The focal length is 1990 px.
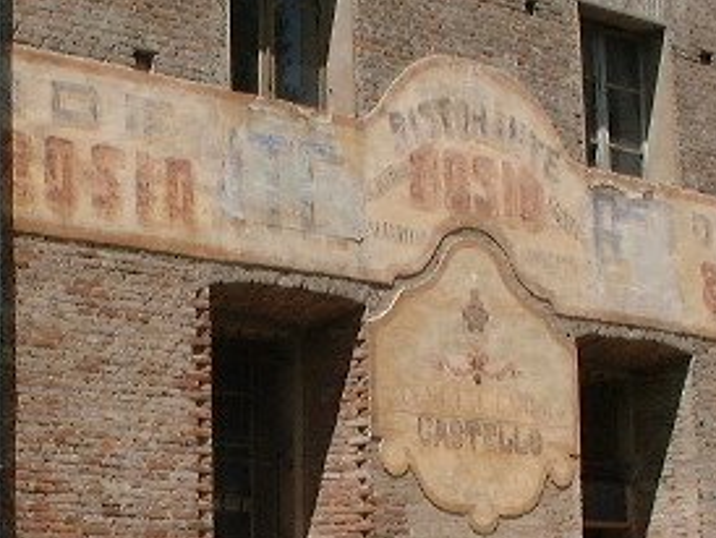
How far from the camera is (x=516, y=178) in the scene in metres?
15.5

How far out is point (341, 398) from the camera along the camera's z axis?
14120 mm

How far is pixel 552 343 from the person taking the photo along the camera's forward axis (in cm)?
1542

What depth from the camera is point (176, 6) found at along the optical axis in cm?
1370

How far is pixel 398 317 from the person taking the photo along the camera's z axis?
47.1 ft

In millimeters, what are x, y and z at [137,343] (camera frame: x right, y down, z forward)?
(-1430, 482, 12862)

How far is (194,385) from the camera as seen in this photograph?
13.1 metres

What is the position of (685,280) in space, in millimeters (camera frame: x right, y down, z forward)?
(2717, 100, 16592)

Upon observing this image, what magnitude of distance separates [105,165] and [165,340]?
1202 millimetres

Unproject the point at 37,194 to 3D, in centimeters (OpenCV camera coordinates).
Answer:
(-202, -47, 1258)

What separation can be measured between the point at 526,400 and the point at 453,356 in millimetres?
807

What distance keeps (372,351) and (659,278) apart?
3.34 m

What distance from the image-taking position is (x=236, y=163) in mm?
13676

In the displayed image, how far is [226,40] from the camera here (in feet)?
45.7

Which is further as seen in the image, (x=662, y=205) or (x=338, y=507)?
(x=662, y=205)

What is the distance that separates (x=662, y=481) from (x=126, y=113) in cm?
599

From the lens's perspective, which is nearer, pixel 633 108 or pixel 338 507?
pixel 338 507

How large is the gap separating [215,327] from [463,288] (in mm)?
1949

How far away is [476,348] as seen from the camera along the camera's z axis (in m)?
14.8

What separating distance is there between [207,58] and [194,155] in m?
0.77

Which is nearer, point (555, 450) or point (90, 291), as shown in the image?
point (90, 291)
